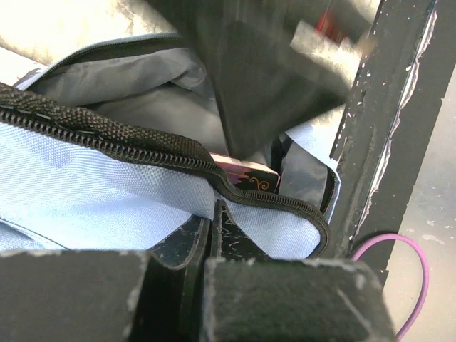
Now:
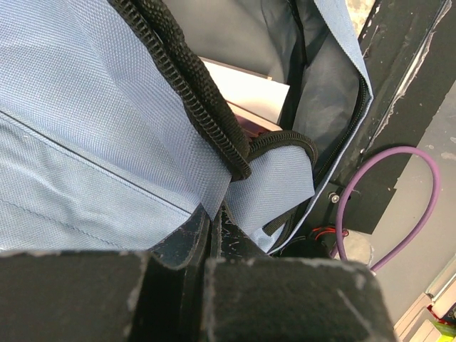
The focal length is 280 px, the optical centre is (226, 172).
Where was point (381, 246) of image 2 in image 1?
hidden
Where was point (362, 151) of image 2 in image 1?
[350, 238]
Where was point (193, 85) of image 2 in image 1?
moved
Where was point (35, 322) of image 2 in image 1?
on the gripper
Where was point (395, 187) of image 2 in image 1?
[386, 268]
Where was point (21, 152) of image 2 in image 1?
hidden
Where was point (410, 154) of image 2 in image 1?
[394, 240]
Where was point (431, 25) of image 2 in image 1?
[388, 135]
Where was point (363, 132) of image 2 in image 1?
[348, 222]
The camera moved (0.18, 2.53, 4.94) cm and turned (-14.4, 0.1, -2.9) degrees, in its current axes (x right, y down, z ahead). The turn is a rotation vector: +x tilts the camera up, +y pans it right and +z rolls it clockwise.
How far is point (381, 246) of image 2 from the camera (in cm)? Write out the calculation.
Same point in image 1: hidden, so can't triangulate
Depth ≈ 36.3 cm
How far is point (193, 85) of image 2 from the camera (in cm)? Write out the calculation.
Same point in image 1: it moved, so can't triangulate
Depth ≈ 11.2 cm
